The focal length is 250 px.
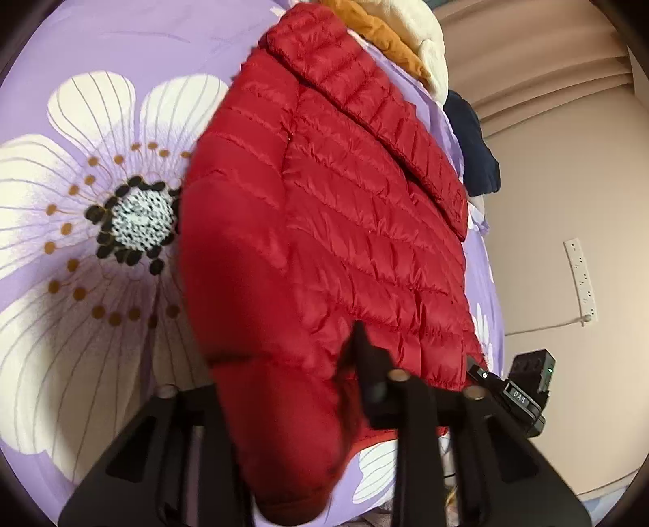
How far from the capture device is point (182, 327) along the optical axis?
0.324 ft

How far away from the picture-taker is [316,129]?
7.06 inches

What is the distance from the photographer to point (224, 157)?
0.104m

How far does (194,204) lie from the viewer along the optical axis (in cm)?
8.8

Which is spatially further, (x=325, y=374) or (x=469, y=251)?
(x=469, y=251)

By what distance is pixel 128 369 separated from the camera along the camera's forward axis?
75 millimetres

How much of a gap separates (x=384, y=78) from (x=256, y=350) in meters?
0.358

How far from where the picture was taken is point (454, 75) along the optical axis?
852 millimetres

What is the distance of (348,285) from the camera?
0.133m

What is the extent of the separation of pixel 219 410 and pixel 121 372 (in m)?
0.053

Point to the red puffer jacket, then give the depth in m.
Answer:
(345,243), 0.149 m

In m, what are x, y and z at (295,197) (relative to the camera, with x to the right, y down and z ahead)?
(-0.017, -0.039, 0.139)

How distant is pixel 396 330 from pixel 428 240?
108mm

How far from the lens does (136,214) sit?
0.093 meters

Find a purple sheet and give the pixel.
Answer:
(122, 49)

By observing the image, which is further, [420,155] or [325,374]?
[420,155]

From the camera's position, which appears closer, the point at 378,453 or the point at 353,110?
the point at 378,453

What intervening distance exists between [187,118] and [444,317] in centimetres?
23.0

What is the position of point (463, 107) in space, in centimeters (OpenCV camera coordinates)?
(36.6, -42.3, 49.4)
